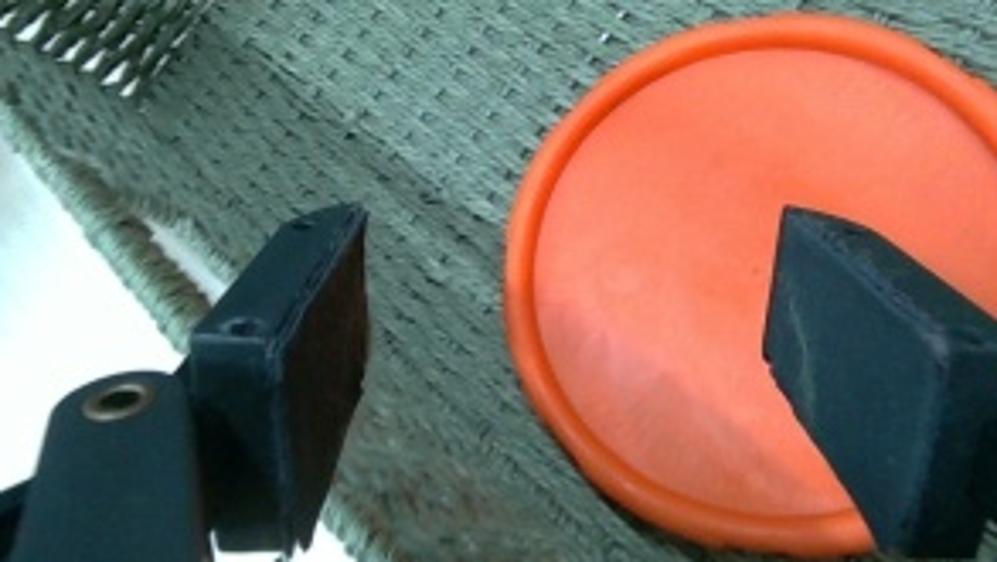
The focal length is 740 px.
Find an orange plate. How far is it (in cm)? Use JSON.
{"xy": [801, 107], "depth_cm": 21.6}
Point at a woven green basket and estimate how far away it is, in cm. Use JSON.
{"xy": [294, 22], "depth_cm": 33.7}
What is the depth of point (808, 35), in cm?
21.7
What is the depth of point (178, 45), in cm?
36.0
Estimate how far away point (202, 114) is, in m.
0.34
